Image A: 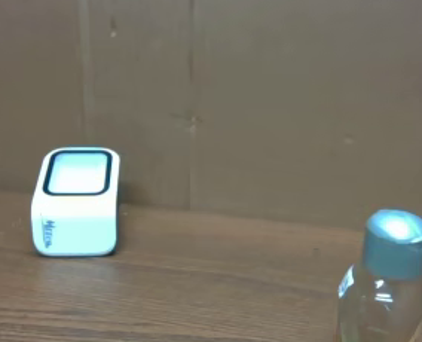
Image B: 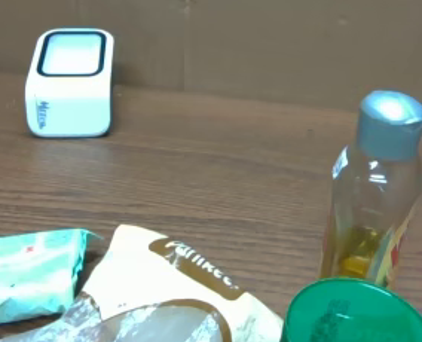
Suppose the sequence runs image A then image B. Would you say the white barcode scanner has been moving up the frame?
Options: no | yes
yes
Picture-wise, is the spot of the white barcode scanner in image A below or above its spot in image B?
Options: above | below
below
